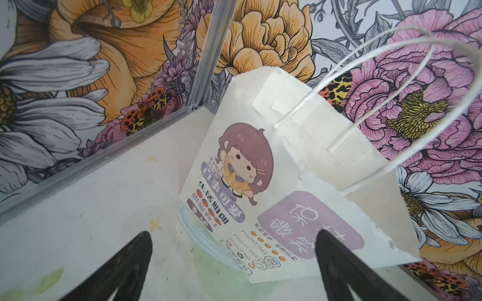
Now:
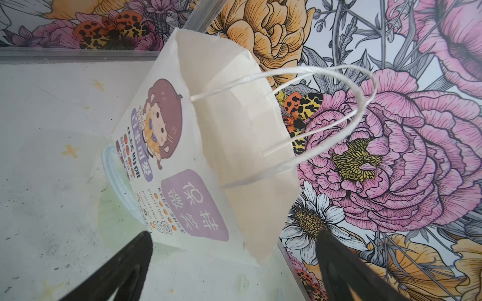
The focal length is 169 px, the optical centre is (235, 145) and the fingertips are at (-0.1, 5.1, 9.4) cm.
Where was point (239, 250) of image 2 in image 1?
[386, 251]
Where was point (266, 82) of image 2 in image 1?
[304, 85]
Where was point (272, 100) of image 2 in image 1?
[315, 97]
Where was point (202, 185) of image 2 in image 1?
[316, 201]
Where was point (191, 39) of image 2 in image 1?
[247, 80]
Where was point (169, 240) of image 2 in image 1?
[276, 274]
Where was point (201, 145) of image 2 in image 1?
[303, 162]
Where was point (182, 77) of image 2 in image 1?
[258, 113]
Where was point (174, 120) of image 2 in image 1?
[261, 153]
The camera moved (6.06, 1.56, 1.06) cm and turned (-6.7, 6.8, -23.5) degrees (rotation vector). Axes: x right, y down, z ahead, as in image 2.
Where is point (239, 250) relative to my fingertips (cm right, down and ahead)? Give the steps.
Match in image 1: (386, 251)
Lens distortion: small
Without the rotation = (386, 251) rotated by (6.7, -6.8, 23.5) degrees = (303, 258)
Disparity in x = 303 - 239 = 64 px
Pixels from centre = 303 - 235 = 68 px
Depth = (focal length * move right - pixels from centre * move ahead) / disparity = (169 * 6.06 - 68 * 1.06) / 64 = (1024.14 - 72.08) / 64 = 952.06 / 64 = 14.9 cm
Right of the camera: about 0.4 cm
Down from the camera: about 8.7 cm
Offset = (right, down, depth) - fingertips = (0.4, 8.7, 14.9) - (-0.1, 5.1, 9.4) = (0.5, 3.6, 5.5) cm
Is that point where the fingertips would close? no
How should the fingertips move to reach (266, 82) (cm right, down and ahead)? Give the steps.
Match in image 1: (304, 85)
Lens distortion: small, but non-square pixels can throw off triangulation
Estimated depth: about 25.2 cm
Right of the camera: about 4.7 cm
Down from the camera: about -8.7 cm
Offset = (right, down, depth) - fingertips = (4.7, -8.7, 25.2) - (-0.1, 5.1, 9.4) = (4.8, -13.8, 15.8) cm
Is that point where the fingertips would close? no
